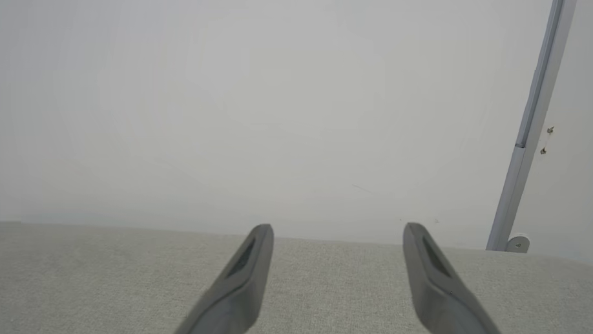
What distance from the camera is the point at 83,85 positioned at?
0.55m

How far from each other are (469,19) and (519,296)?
365 mm

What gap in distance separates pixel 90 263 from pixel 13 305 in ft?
0.27

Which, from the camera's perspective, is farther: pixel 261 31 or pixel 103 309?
pixel 261 31

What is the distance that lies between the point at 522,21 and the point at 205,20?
0.45m

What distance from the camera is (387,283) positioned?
34.1 centimetres

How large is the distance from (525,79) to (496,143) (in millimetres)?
103

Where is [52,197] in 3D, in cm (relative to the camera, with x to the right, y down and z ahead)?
(-46.3, 5.8, 64.2)

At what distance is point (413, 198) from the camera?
530mm

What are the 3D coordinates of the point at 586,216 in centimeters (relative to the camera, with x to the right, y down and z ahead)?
(54.0, 9.2, 52.9)

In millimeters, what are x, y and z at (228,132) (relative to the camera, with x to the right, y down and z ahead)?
(-111, -57, 541)

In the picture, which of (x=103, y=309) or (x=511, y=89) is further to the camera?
(x=511, y=89)

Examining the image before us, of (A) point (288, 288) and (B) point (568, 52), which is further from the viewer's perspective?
(B) point (568, 52)

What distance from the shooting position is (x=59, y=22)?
514mm

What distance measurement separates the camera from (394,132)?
19.52 inches

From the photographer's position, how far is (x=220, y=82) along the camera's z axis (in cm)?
51.1

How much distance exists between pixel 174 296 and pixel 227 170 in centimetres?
26.0

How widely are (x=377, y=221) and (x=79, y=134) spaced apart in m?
0.54

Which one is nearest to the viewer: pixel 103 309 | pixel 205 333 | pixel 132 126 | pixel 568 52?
pixel 205 333

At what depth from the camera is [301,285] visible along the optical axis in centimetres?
34.6

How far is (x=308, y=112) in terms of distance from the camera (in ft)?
1.66

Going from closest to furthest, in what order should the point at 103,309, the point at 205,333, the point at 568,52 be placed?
the point at 205,333, the point at 103,309, the point at 568,52

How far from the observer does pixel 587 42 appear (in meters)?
0.43
